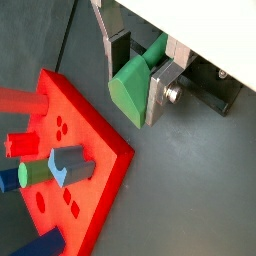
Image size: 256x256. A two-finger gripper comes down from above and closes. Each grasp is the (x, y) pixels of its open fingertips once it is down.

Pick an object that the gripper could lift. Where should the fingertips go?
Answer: [[61, 143], [89, 191]]

